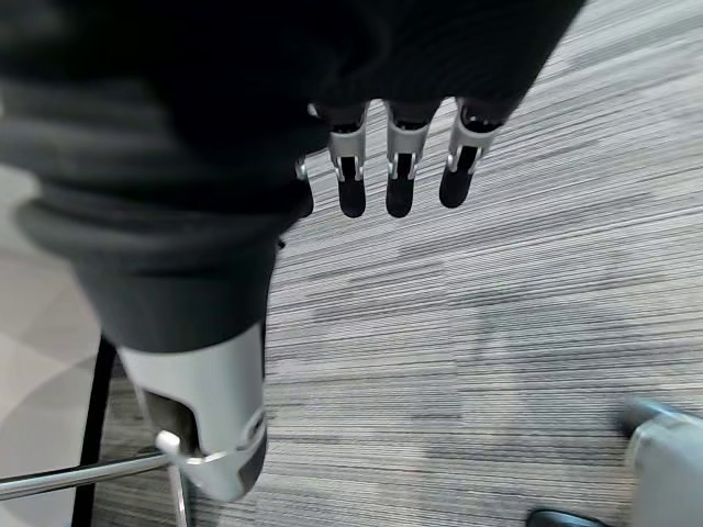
the point at (x=65, y=104) camera range - 4 cm
the point at (x=550, y=100) depth from viewpoint - 64 cm
the point at (x=589, y=213) depth from viewpoint - 57 cm
